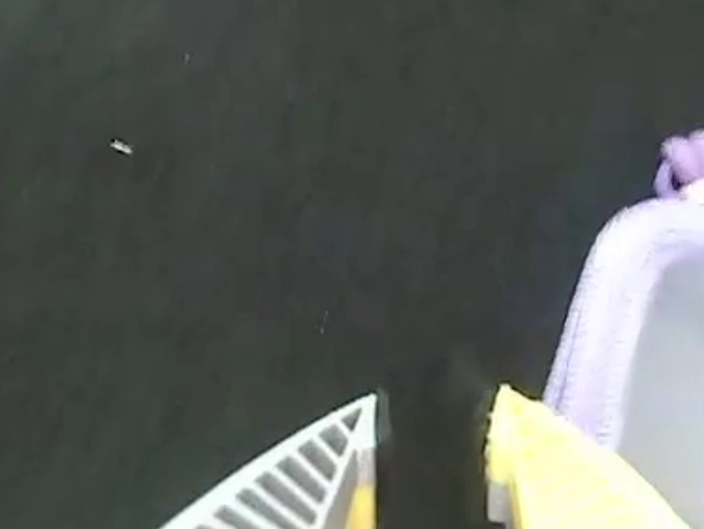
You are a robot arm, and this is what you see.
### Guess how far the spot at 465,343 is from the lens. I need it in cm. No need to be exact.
18cm

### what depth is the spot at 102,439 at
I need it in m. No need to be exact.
0.17m

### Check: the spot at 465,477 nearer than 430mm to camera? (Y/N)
Y

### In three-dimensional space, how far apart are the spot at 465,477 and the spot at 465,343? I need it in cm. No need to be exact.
3cm

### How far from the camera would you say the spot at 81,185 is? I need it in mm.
173mm

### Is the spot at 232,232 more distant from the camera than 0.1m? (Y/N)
Y

